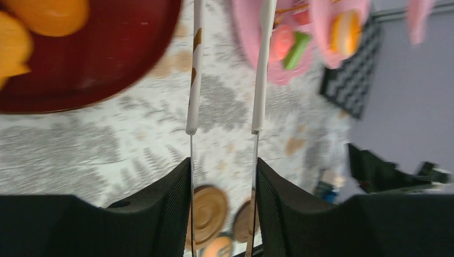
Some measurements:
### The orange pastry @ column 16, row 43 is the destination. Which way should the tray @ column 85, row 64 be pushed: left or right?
left

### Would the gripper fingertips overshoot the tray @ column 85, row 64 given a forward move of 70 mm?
no

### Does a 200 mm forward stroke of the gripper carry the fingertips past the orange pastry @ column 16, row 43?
yes

